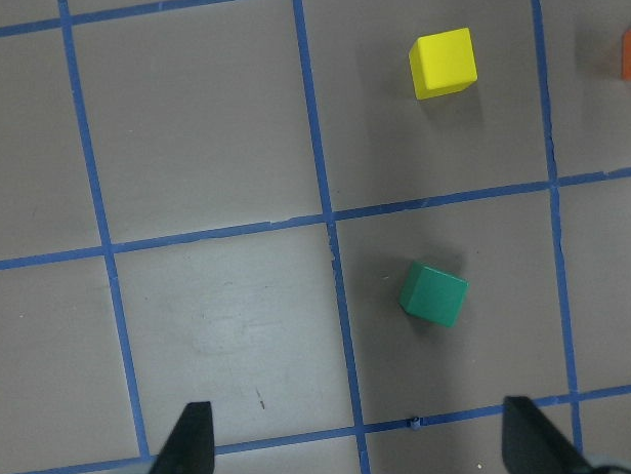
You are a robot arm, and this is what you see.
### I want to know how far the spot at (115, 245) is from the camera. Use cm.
About 51 cm.

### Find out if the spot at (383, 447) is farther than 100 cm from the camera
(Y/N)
N.

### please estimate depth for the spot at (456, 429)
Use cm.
About 53 cm.

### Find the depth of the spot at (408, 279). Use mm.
About 508 mm.

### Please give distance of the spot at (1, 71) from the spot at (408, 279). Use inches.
About 19 in.

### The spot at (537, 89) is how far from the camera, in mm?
About 497 mm.

